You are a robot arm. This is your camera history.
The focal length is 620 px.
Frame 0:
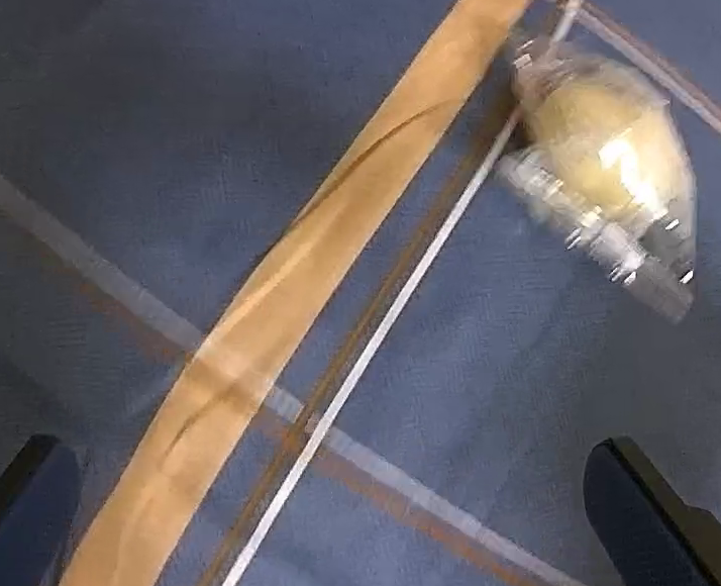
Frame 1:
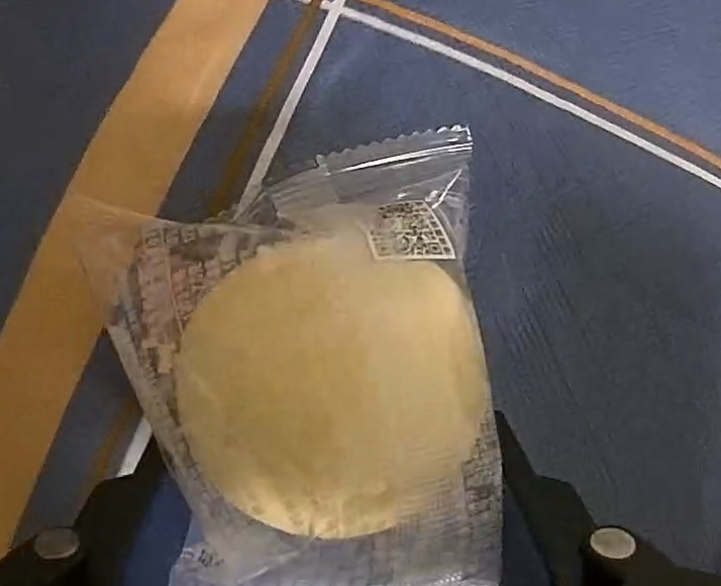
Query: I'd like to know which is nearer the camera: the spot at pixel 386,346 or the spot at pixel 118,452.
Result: spot at pixel 386,346
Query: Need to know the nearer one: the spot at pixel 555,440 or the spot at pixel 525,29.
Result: spot at pixel 555,440
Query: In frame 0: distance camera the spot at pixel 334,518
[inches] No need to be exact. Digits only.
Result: 7
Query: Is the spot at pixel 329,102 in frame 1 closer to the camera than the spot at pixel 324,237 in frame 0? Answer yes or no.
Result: Yes
